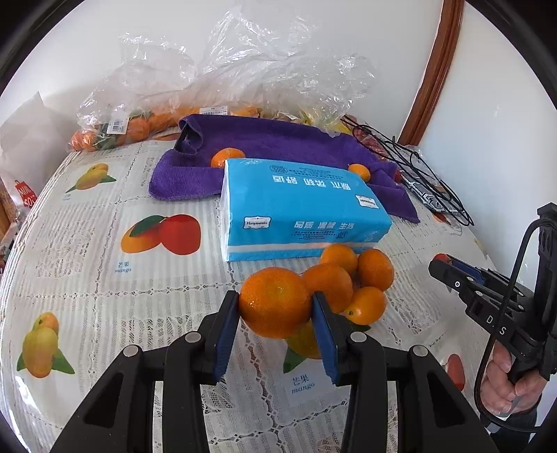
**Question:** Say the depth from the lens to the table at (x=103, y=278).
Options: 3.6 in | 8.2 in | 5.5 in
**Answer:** 5.5 in

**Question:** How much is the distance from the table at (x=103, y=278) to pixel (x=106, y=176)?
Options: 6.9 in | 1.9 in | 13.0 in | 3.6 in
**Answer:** 6.9 in

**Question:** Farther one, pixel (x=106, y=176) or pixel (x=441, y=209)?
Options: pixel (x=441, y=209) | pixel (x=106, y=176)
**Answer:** pixel (x=441, y=209)

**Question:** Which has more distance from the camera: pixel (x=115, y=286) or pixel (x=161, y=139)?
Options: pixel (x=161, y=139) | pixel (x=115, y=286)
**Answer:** pixel (x=161, y=139)

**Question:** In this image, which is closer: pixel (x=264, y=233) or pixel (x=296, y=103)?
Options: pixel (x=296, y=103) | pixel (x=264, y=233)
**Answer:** pixel (x=264, y=233)

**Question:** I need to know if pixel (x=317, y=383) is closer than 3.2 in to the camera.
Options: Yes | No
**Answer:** No

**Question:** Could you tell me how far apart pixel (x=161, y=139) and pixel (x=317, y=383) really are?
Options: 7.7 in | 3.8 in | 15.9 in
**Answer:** 15.9 in

